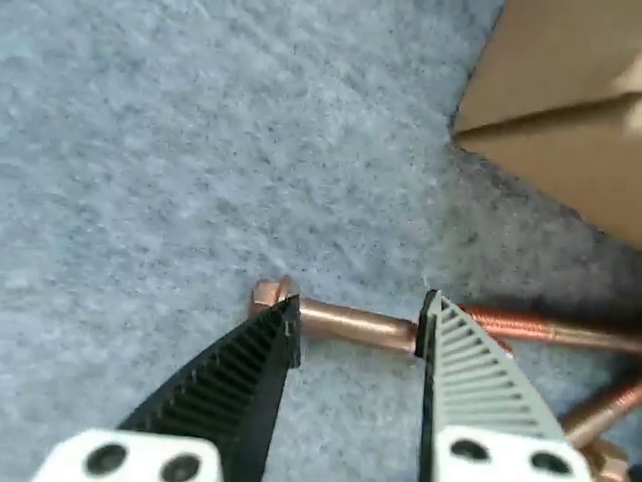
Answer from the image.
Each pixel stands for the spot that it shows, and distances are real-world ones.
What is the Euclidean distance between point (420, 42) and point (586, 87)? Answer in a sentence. Point (420, 42) and point (586, 87) sit about 0.058 m from each other.
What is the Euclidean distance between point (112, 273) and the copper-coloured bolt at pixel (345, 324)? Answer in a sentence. Point (112, 273) and the copper-coloured bolt at pixel (345, 324) sit about 0.066 m from each other.
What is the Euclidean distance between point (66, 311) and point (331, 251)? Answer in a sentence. Point (66, 311) and point (331, 251) sit about 0.075 m from each other.
